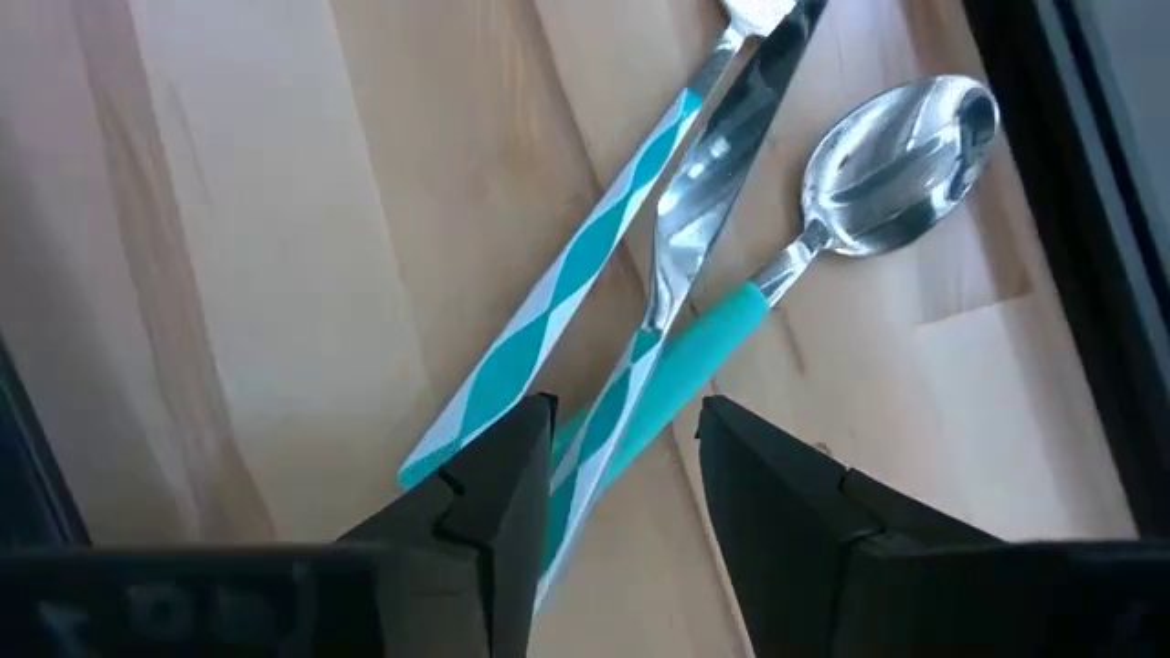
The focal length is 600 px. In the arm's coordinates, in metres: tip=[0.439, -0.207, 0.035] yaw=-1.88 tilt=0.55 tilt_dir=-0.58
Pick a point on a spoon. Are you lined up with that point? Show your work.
Spoon: pixel (896, 150)
Where the gripper would land: (615, 429)
Error right in the image ~ 0.075 m
Error up in the image ~ 0.070 m
Image right, in the arm's axes = (cos(yaw), sin(yaw)) = (cos(-1.88), sin(-1.88)) = (-0.304, -0.953)
Image up, in the arm's axes = (-sin(yaw), cos(yaw)) = (0.953, -0.304)
Move = error right * image right + error up * image up = 0.075 * (-0.304, -0.953) + 0.070 * (0.953, -0.304) = (0.044, -0.093) m
Goal = tip + move = (0.439, -0.207) + (0.044, -0.093) = (0.483, -0.300) m
Distance to move = sqrt(0.044**2 + (-0.093)**2) = 0.103 m
Lined up (within 0.02 m)? 0.103 >= 0.02, so no
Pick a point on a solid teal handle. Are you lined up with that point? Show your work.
Solid teal handle: pixel (686, 368)
Where the gripper would land: (615, 429)
Error right in the image ~ 0.020 m
Error up in the image ~ 0.014 m
Image right, in the arm's axes = (cos(yaw), sin(yaw)) = (cos(-1.88), sin(-1.88)) = (-0.304, -0.953)
Image up, in the arm's axes = (-sin(yaw), cos(yaw)) = (0.953, -0.304)
Move = error right * image right + error up * image up = 0.020 * (-0.304, -0.953) + 0.014 * (0.953, -0.304) = (0.007, -0.023) m
Goal = tip + move = (0.439, -0.207) + (0.007, -0.023) = (0.446, -0.230) m
Distance to move = sqrt(0.007**2 + (-0.023)**2) = 0.024 m
Lined up (within 0.02 m)? 0.024 >= 0.02, so no
